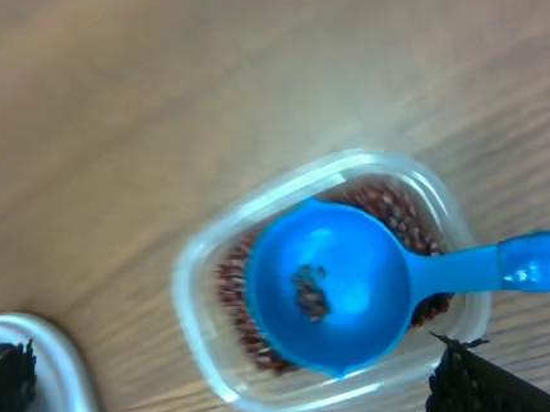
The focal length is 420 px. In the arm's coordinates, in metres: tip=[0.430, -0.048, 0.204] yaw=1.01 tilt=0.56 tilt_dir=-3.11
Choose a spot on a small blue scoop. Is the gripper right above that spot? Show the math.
Small blue scoop: at (327, 237)
Spot straight below the gripper: (330, 277)
Gap right in the image ≈ -0.002 m
Gap up in the image ≈ 0.025 m
Image right, in the arm's axes = (cos(yaw), sin(yaw)) = (cos(1.01), sin(1.01)) = (0.532, 0.847)
Image up, in the arm's axes = (-sin(yaw), cos(yaw)) = (-0.847, 0.532)
Move = gap right × image right + gap up × image up = -0.002 × (0.532, 0.847) + 0.025 × (-0.847, 0.532) = (-0.022, 0.012) m
Target = tip + move = (0.430, -0.048) + (-0.022, 0.012) = (0.408, -0.036) m
Length of the move = √((-0.022)² + 0.012²) = 0.025 m
Lined up (within 0.02 m)? 0.025 ≥ 0.02, so no
